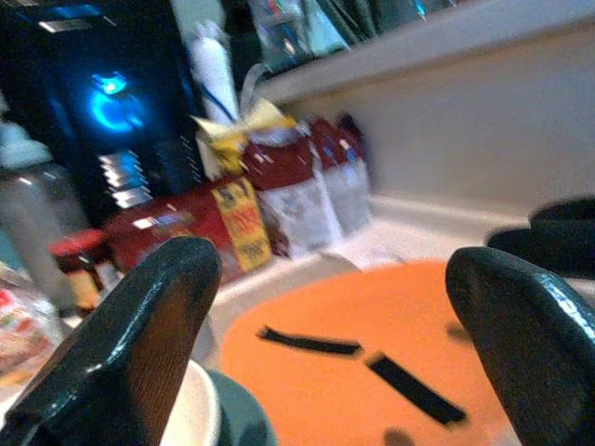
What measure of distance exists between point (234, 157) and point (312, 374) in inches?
14.70

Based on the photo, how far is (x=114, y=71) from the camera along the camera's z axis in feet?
1.882

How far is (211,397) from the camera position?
187 mm

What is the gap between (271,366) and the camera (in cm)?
30.2

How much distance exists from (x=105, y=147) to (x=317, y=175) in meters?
0.334

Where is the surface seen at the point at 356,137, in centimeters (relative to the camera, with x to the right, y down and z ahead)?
(7.9, -12.1, 53.9)

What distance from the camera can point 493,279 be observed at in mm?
82

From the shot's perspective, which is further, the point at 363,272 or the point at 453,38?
the point at 363,272

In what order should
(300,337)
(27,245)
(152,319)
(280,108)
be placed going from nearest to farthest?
1. (152,319)
2. (300,337)
3. (27,245)
4. (280,108)

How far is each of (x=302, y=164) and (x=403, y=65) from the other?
17.0 cm

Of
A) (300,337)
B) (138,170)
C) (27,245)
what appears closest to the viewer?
(300,337)

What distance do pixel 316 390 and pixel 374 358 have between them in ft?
0.166

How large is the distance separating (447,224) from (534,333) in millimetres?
414

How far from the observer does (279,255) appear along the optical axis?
0.533 metres

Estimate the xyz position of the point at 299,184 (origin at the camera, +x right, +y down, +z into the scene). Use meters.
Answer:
(-0.002, -0.050, 0.496)

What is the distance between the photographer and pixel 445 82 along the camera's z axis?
1.299 feet

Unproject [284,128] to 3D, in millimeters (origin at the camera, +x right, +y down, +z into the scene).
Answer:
(-24, -131, 531)

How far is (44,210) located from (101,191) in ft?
0.355

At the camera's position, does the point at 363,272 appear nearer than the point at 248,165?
Yes

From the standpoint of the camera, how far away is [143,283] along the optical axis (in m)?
0.071

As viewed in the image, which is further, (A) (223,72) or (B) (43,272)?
(A) (223,72)

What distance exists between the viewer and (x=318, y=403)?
254mm

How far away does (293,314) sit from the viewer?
14.43 inches
